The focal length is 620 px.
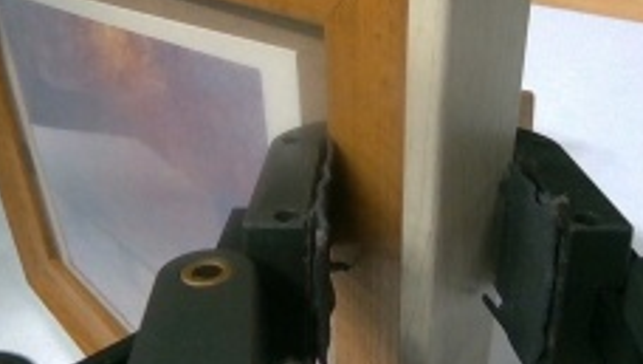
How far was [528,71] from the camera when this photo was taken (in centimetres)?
31.8

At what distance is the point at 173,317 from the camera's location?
0.060 m

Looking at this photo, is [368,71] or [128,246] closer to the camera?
[368,71]

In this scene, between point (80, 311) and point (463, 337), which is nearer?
point (463, 337)

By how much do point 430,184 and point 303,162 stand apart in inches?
0.77

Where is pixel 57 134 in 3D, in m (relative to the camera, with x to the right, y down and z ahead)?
(-0.093, -0.017, 0.221)

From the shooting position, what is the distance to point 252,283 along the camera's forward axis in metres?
0.065

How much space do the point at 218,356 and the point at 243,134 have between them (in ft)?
0.218

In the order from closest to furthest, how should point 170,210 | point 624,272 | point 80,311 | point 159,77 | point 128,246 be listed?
point 624,272 < point 159,77 < point 170,210 < point 128,246 < point 80,311

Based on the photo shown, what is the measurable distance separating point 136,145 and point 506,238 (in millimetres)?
119

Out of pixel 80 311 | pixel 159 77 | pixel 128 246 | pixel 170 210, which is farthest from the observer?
pixel 80 311

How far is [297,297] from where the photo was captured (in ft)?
0.235

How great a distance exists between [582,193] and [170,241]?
0.130 metres

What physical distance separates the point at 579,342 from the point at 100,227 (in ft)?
0.608

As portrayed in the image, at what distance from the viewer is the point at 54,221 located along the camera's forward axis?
10.19 inches

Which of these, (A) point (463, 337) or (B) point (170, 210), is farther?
(B) point (170, 210)

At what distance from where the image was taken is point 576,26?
33.1 cm

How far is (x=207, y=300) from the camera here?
0.206 feet

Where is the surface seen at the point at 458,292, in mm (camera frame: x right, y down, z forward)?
(19, 15, 83)

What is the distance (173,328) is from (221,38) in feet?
0.219

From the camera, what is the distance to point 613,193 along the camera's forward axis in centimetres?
25.0

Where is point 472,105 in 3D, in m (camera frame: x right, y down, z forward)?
(0.018, -0.009, 0.072)

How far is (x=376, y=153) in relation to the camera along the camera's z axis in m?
0.083
